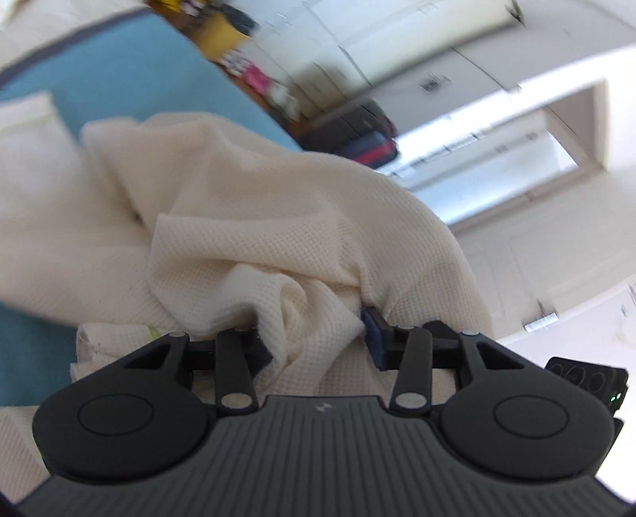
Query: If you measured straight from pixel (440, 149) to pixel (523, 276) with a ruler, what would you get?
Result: about 3.3 feet
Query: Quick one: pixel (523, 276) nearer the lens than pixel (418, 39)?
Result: no
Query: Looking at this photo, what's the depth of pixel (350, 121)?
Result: about 4.4 feet
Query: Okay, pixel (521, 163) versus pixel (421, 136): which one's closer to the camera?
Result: pixel (421, 136)
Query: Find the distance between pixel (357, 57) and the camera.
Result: about 4.8 feet
